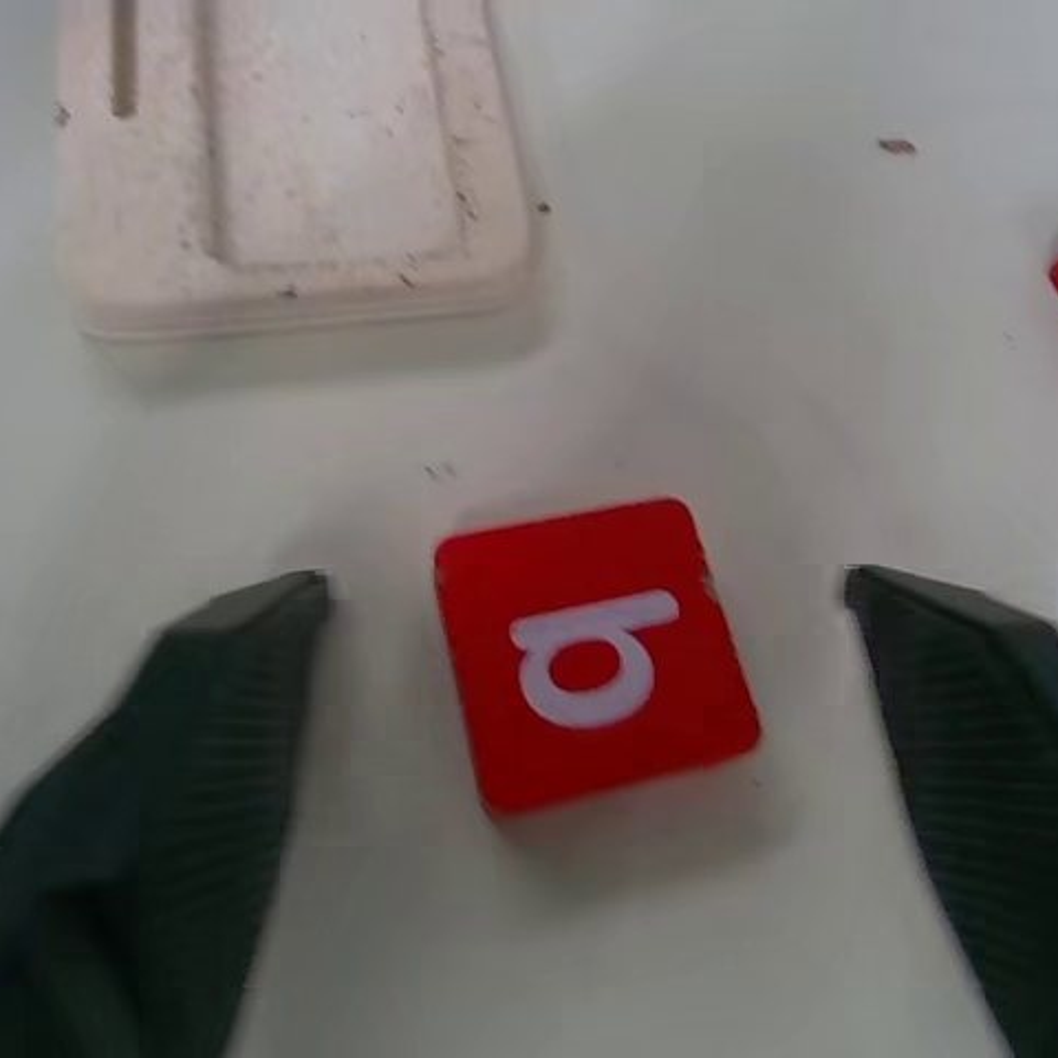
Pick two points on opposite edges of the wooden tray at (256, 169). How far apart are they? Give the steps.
Actual span ≈ 5.9 cm
Edges: (60, 169), (521, 169)
Span in pixels = 521 − 60 = 461 px
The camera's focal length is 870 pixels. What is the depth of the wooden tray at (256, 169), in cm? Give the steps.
Distance from the camera = focal length × actual span / span in pixels = 870 × 5.9 / 461 = 11.1 cm
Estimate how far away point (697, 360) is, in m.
0.122
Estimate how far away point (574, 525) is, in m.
0.102
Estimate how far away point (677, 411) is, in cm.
11.9
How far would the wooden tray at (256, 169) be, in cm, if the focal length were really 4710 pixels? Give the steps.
Distance from the camera = focal length × actual span / span in pixels = 4710 × 5.9 / 461 = 60.3 cm
